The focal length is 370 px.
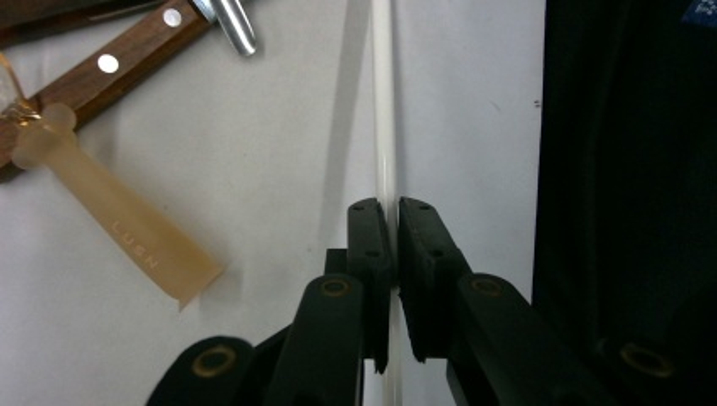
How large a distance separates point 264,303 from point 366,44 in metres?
0.107

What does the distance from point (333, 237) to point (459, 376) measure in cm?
7.8

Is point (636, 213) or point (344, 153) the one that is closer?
point (344, 153)

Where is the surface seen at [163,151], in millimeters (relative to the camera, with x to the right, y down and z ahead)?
(-74, -20, 138)

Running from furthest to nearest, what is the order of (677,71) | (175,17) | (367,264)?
(677,71) > (175,17) > (367,264)

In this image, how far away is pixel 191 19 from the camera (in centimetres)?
13.0

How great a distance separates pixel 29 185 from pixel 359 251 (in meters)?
0.135

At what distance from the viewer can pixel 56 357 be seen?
134 millimetres

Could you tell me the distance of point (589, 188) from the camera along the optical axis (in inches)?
7.65

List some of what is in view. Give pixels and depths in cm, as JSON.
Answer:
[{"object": "white counter", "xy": [279, 170], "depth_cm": 14.0}, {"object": "fork", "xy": [383, 102], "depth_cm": 13.8}]

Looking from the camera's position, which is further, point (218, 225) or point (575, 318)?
point (575, 318)

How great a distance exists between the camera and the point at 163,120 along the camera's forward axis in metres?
0.138

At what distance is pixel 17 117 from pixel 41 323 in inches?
2.92

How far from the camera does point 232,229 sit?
0.455 ft

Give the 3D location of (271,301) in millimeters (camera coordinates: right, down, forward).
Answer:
(-33, 37, 139)

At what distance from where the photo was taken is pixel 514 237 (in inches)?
5.68

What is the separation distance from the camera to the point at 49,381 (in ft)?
0.439

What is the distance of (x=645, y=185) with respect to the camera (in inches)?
7.22
